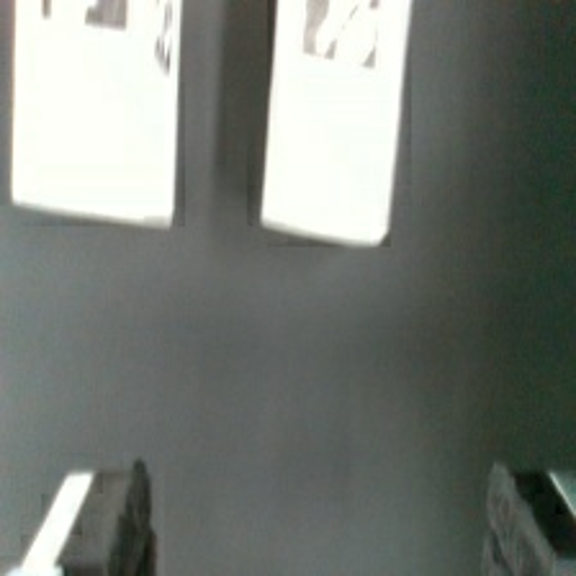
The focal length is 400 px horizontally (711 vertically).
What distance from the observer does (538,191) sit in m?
0.14

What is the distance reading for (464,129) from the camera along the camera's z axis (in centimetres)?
13.3

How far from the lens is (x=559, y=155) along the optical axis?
0.14 m

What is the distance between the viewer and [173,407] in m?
0.13

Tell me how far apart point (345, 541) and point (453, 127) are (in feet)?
0.28

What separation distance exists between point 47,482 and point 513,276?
154 millimetres

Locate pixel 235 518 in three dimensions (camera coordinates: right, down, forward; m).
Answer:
(-0.018, 0.042, 0.131)

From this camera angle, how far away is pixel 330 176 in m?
0.10

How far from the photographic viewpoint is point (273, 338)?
0.13 m

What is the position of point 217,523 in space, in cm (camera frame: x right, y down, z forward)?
(-2.4, 4.3, 13.0)

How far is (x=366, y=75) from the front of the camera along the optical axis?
0.10 meters

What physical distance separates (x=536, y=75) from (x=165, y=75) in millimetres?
118

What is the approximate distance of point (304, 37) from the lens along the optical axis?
0.316ft

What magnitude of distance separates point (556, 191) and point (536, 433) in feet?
0.15

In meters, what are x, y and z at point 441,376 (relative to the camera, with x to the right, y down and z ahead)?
(0.050, 0.017, 0.136)

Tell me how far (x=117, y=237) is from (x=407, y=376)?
0.10m

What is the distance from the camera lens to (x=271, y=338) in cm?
13.0

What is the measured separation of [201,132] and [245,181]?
0.02 meters
